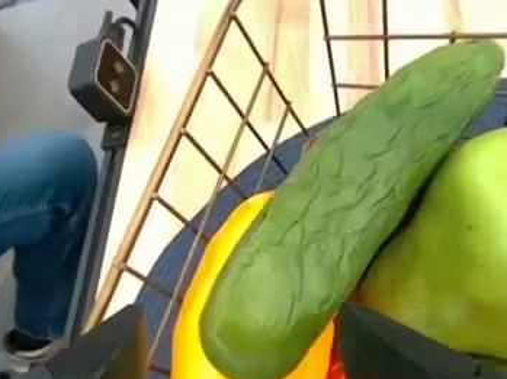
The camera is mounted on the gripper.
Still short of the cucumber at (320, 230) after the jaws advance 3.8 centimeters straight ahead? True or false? false
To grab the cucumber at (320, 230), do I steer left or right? right
